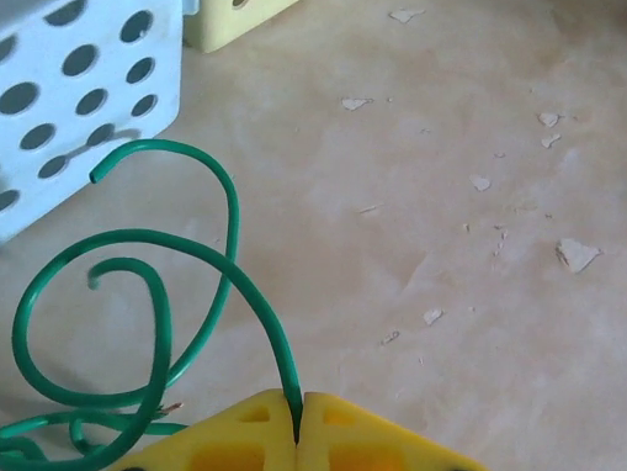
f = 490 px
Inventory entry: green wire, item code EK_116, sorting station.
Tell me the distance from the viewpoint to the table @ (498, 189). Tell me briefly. In this image, the depth of the table @ (498, 189) is roughly 0.179 meters.
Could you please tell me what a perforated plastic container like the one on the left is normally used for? Storing or carrying small items
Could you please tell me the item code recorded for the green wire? EK_116
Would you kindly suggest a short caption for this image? Yellow gripper holding a green wire
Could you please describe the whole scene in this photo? A yellow gripper at the bottom edge is holding a curly piece of green wire over a beige, mottled surface. Parts of a pale blue container with round holes and a pale yellow container show at the upper left. Small pale flakes are scattered across the surface.
